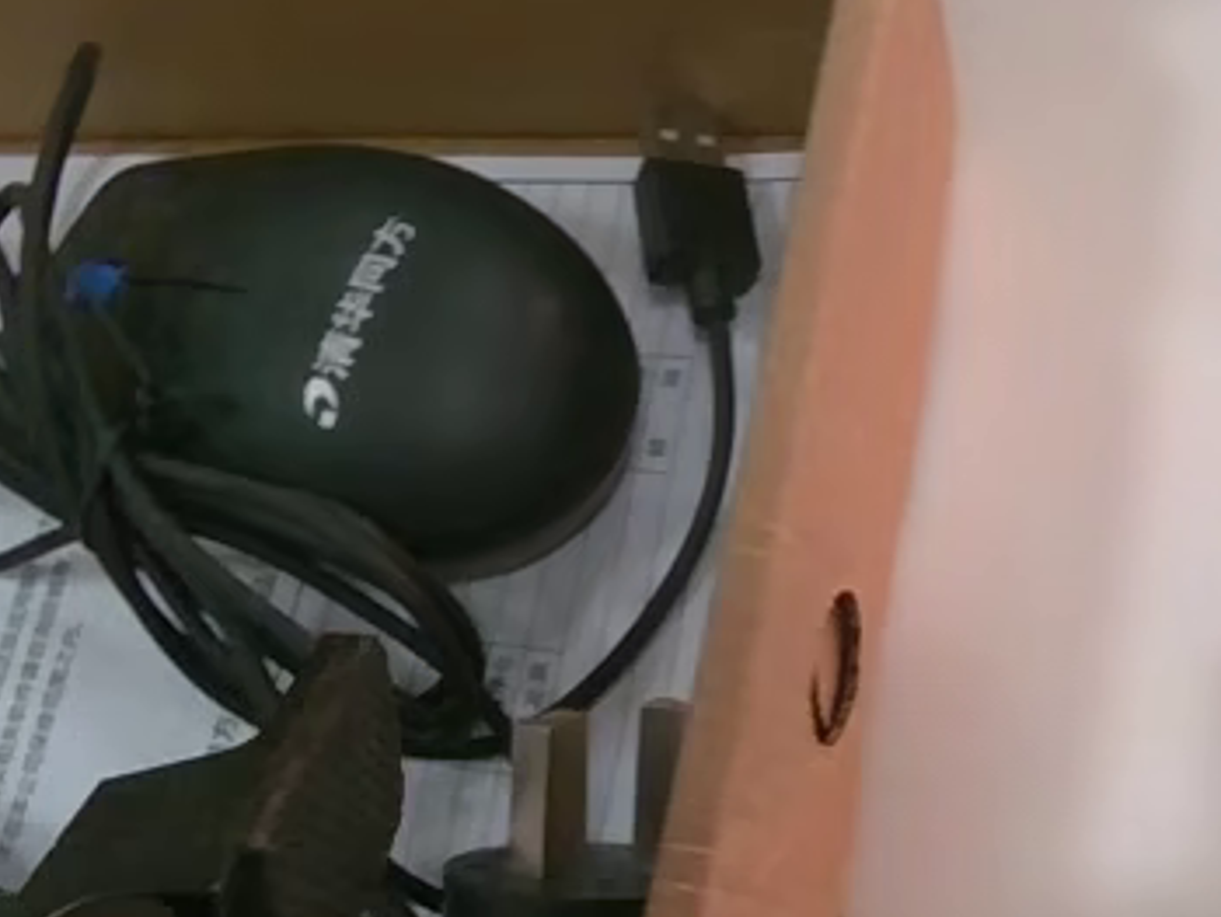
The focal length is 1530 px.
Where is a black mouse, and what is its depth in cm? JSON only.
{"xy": [371, 329], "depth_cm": 19.6}
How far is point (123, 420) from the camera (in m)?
0.204
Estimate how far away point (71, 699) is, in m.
0.234
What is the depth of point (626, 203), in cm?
23.2
